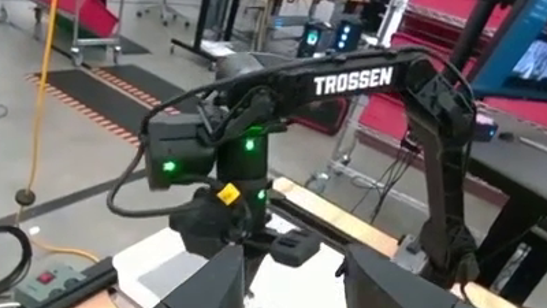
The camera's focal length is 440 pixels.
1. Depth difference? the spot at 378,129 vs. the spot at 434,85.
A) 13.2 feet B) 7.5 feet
B
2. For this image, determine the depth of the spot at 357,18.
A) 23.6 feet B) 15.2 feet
B
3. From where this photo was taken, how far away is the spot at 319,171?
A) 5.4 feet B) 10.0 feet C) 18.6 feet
B
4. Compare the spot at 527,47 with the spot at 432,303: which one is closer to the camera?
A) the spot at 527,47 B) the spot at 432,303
B
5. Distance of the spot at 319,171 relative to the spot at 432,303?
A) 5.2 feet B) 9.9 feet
B
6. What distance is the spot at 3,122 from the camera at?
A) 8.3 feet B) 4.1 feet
A
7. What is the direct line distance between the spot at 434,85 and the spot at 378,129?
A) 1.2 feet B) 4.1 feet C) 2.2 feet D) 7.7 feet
D
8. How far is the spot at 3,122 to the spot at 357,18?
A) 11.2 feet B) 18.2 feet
A
